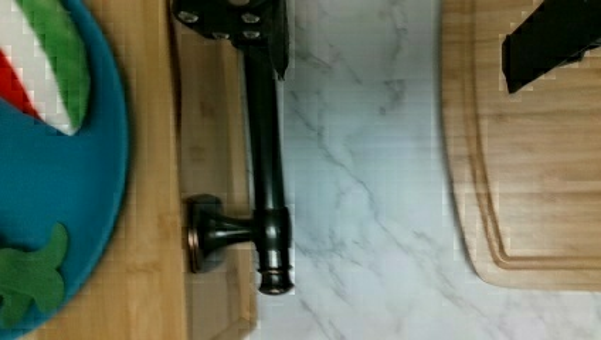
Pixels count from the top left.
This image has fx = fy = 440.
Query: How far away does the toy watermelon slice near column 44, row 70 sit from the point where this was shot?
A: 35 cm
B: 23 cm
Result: B
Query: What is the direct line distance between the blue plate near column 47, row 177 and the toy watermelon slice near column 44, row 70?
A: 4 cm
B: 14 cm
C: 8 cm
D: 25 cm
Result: C
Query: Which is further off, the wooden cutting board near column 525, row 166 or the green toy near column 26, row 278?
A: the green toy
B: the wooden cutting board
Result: B
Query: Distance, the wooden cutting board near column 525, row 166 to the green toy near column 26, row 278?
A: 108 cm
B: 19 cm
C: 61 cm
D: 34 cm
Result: D
